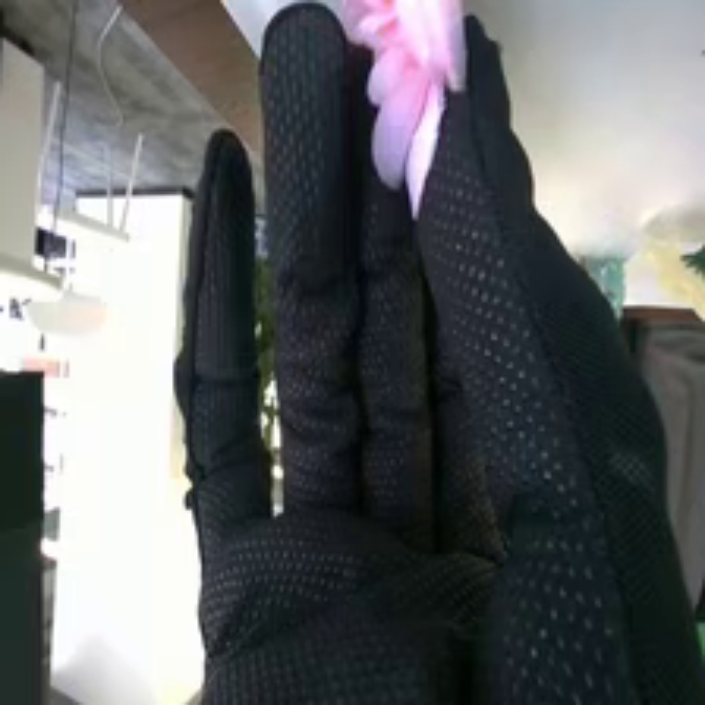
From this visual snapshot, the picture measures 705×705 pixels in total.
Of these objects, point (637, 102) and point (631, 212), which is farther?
point (631, 212)

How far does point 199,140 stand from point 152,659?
219.0cm

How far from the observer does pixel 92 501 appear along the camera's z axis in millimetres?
2817

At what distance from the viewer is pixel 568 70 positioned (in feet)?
0.320

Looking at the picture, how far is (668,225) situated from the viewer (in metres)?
0.158

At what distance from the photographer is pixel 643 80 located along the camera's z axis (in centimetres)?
9.6

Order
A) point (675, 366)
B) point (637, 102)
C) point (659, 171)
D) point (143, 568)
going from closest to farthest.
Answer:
point (637, 102)
point (659, 171)
point (675, 366)
point (143, 568)

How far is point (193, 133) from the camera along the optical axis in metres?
1.988

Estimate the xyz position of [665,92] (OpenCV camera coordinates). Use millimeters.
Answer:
(86, -40, 98)

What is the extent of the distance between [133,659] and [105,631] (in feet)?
0.908

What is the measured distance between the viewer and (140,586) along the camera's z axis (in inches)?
107.06

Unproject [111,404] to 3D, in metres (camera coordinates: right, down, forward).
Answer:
(-1.954, 0.244, 2.824)

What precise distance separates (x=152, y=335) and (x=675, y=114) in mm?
3201

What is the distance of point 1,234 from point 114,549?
1.888 m

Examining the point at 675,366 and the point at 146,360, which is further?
the point at 146,360

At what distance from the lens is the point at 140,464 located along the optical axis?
2.776 meters

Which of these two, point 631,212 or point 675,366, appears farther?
point 675,366

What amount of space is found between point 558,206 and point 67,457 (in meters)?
3.683

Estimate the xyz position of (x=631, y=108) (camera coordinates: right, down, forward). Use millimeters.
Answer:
(82, -41, 105)

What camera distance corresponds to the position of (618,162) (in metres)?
0.127

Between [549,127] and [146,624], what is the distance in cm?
330.4

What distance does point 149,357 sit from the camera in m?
2.807

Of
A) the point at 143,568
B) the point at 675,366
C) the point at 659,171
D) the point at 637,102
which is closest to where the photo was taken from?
the point at 637,102
